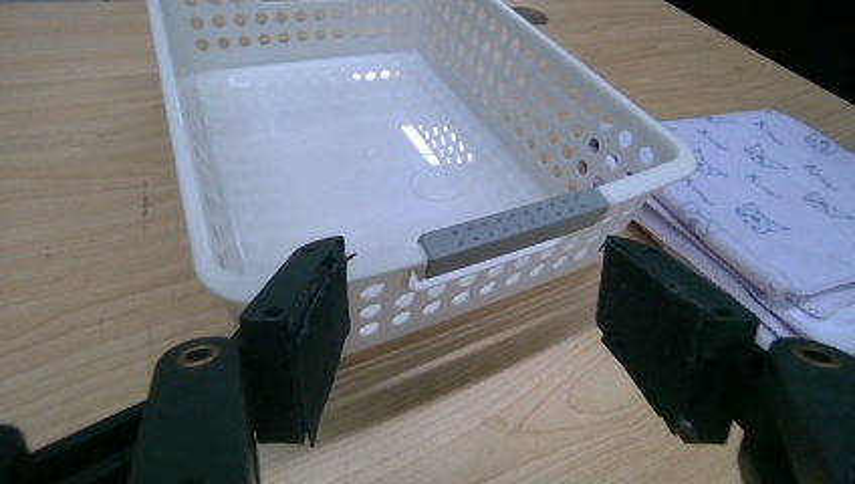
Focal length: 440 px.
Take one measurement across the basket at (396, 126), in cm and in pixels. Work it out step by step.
Actual size ≈ 19.8 cm
Opposite edges: (178, 176), (682, 176)
Size in pixels = 682 − 178 = 504 px
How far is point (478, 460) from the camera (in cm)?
17.9
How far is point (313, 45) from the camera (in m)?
0.358
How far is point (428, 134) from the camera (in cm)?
32.0
